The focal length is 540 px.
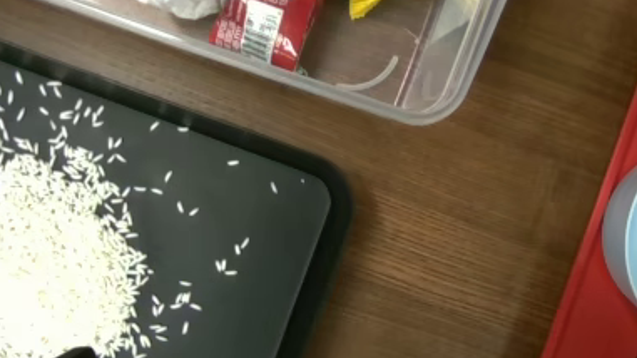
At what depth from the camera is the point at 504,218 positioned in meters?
0.305

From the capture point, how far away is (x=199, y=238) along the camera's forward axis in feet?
0.984

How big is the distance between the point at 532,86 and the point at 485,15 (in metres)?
0.114

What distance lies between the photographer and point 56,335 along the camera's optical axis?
0.300m

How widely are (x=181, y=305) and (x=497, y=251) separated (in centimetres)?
17.9

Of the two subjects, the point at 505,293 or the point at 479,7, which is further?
the point at 505,293

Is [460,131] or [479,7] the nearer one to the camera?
[479,7]

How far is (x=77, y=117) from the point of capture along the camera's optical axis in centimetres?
29.8

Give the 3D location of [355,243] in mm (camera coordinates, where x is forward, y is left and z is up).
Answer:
(305, -21, -36)

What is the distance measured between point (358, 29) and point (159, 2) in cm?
10.4

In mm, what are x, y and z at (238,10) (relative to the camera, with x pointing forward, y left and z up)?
(272, 38, 82)

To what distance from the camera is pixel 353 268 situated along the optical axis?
1.001 feet

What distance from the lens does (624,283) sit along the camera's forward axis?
28.0cm

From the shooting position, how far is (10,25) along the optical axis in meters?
0.301

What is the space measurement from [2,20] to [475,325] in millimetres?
306

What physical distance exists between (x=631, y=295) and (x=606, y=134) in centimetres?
9.4

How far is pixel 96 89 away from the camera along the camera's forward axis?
0.298 m

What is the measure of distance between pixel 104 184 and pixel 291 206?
99 mm

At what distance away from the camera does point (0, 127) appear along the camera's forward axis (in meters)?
0.298

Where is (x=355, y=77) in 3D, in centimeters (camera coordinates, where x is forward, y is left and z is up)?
(30.1, -2.1, 5.6)
